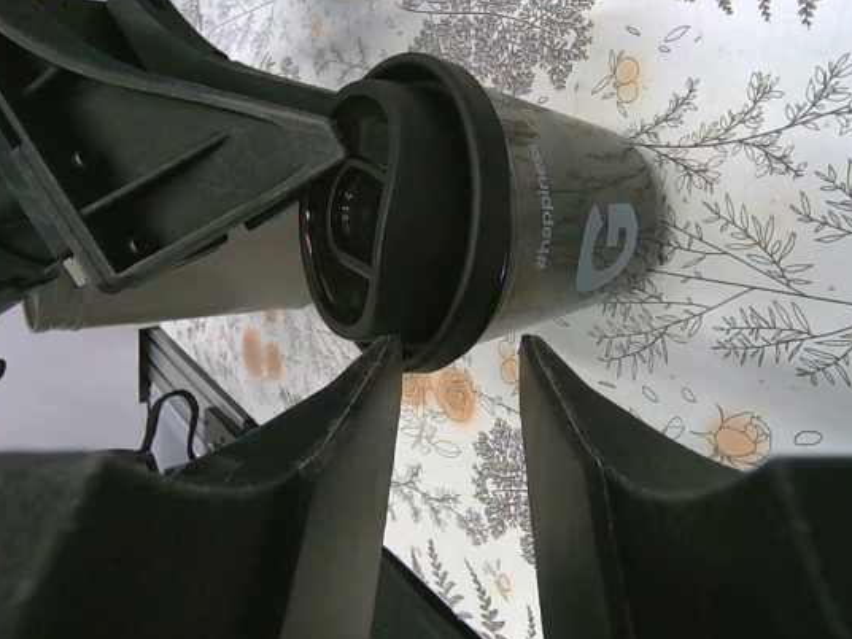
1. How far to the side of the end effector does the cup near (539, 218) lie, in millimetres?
right 21mm
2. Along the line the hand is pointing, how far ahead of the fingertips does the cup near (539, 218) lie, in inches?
1.3in
